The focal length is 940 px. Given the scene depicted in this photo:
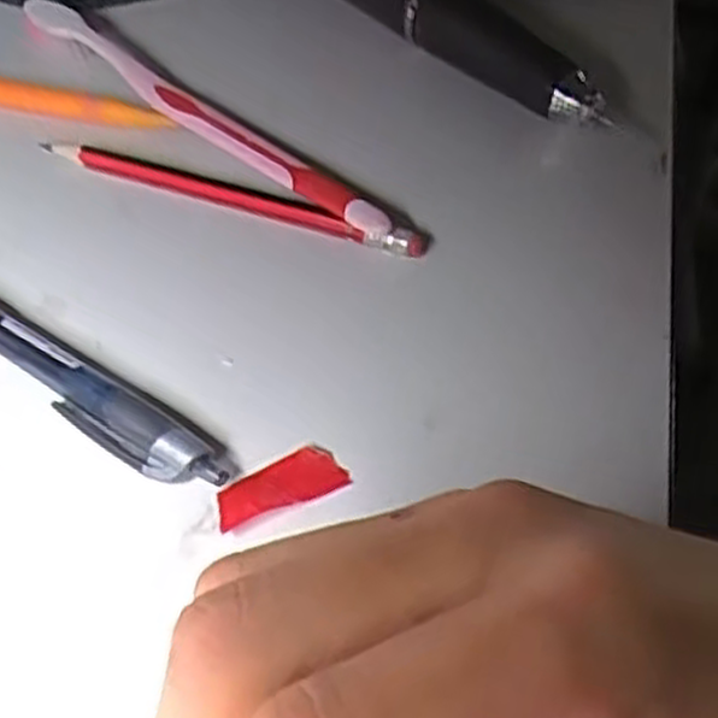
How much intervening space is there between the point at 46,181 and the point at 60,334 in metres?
0.064

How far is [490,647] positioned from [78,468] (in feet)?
0.511

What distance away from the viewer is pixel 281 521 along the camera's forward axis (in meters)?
0.236

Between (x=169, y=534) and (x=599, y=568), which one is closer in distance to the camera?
(x=599, y=568)

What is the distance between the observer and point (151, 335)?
0.908 feet

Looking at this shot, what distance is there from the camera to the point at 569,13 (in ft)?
1.218

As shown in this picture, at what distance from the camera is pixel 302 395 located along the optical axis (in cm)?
25.9

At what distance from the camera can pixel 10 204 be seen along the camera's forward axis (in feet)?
1.032

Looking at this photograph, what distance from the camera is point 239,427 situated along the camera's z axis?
0.255 metres

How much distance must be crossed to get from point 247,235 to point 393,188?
1.94 inches

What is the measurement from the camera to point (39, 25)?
35.6 cm

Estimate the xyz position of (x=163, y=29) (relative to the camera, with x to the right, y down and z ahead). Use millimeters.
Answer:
(-74, -125, 373)

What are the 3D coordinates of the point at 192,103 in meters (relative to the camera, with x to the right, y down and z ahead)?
(-0.055, -0.086, 0.326)

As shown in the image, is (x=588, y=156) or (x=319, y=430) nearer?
(x=319, y=430)

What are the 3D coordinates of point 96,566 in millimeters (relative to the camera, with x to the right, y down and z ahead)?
(-64, 51, 237)

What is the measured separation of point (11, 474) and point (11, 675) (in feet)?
0.171

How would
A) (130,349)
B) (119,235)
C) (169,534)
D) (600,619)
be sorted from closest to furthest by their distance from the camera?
1. (600,619)
2. (169,534)
3. (130,349)
4. (119,235)

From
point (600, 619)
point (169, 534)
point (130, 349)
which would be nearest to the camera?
point (600, 619)

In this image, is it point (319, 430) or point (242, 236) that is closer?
point (319, 430)

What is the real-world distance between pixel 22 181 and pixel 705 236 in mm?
1295

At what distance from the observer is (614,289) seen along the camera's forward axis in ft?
0.906

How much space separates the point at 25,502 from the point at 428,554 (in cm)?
14.1

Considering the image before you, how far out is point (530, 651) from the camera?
12.1 cm
